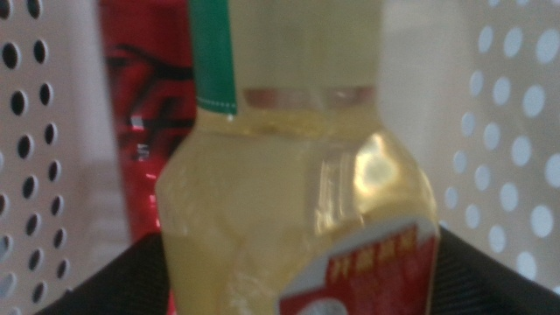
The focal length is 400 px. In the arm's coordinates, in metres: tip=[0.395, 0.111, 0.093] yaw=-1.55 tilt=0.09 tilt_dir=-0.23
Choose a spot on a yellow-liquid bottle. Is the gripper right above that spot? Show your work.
Yellow-liquid bottle: at (297, 176)
Going straight down, the gripper lands at: (292, 260)
Offset right in the picture ~ 0.004 m
Offset up in the picture ~ 0.013 m
Picture right, in the arm's axes = (cos(yaw), sin(yaw)) = (cos(-1.55), sin(-1.55)) = (0.021, -1.000)
Picture up, in the arm's axes = (-sin(yaw), cos(yaw)) = (1.000, 0.021)
Move = offset right * picture right + offset up * picture up = 0.004 * (0.021, -1.000) + 0.013 * (1.000, 0.021) = (0.013, -0.004) m
Goal = tip + move = (0.395, 0.111) + (0.013, -0.004) = (0.408, 0.107) m
Distance to move = sqrt(0.013**2 + (-0.004)**2) = 0.014 m
Lined up (within 0.02 m)? 0.014 < 0.02, so yes
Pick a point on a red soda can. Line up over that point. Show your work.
Red soda can: at (144, 105)
Going straight down, the gripper lands at: (292, 260)
Offset right in the picture ~ -0.068 m
Offset up in the picture ~ 0.036 m
Picture right, in the arm's axes = (cos(yaw), sin(yaw)) = (cos(-1.55), sin(-1.55)) = (0.021, -1.000)
Picture up, in the arm's axes = (-sin(yaw), cos(yaw)) = (1.000, 0.021)
Move = offset right * picture right + offset up * picture up = -0.068 * (0.021, -1.000) + 0.036 * (1.000, 0.021) = (0.035, 0.069) m
Goal = tip + move = (0.395, 0.111) + (0.035, 0.069) = (0.430, 0.180) m
Distance to move = sqrt(0.035**2 + 0.069**2) = 0.077 m
Lined up before the move (within 0.02 m)? 0.077 >= 0.02, so no
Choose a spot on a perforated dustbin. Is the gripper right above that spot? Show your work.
Perforated dustbin: at (516, 115)
Going straight down, the gripper lands at: (292, 260)
Offset right in the picture ~ 0.110 m
Offset up in the picture ~ 0.027 m
Picture right, in the arm's axes = (cos(yaw), sin(yaw)) = (cos(-1.55), sin(-1.55)) = (0.021, -1.000)
Picture up, in the arm's axes = (-sin(yaw), cos(yaw)) = (1.000, 0.021)
Move = offset right * picture right + offset up * picture up = 0.110 * (0.021, -1.000) + 0.027 * (1.000, 0.021) = (0.029, -0.109) m
Goal = tip + move = (0.395, 0.111) + (0.029, -0.109) = (0.424, 0.002) m
Distance to move = sqrt(0.029**2 + (-0.109)**2) = 0.113 m
Lined up (within 0.02 m)? 0.113 >= 0.02, so no
